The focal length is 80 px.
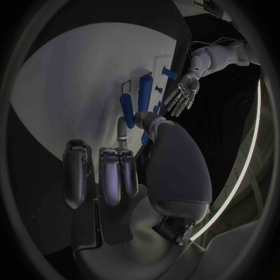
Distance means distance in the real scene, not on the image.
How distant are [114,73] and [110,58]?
0.019m

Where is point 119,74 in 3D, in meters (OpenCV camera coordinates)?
(-0.027, -0.076, 0.098)

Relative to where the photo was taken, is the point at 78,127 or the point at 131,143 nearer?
the point at 78,127

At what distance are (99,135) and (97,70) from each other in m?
0.082

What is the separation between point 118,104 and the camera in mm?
126

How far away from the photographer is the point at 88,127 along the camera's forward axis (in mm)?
97

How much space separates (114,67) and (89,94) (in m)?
0.045

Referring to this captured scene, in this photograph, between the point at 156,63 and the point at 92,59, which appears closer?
the point at 92,59

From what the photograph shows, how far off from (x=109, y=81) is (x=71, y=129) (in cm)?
6.9

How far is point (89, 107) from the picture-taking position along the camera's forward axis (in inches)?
3.28

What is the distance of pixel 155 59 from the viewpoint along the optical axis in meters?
0.144

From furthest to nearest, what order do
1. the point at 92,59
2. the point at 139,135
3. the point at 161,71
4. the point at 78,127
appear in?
the point at 139,135 → the point at 161,71 → the point at 78,127 → the point at 92,59

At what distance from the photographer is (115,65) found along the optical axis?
84 mm

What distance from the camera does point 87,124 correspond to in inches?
3.65

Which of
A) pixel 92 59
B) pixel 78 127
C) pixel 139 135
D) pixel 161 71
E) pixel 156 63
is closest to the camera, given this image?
pixel 92 59

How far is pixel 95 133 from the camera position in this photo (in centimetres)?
11.4

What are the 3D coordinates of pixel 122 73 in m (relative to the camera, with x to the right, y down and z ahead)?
(-0.023, -0.080, 0.101)

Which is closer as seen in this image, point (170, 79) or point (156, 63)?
point (156, 63)

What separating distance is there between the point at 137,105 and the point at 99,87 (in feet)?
0.283

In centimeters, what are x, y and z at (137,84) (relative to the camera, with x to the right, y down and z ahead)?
(0.0, -7.5, 12.0)

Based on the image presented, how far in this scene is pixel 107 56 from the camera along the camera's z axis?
0.068 m

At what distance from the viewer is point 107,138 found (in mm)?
145
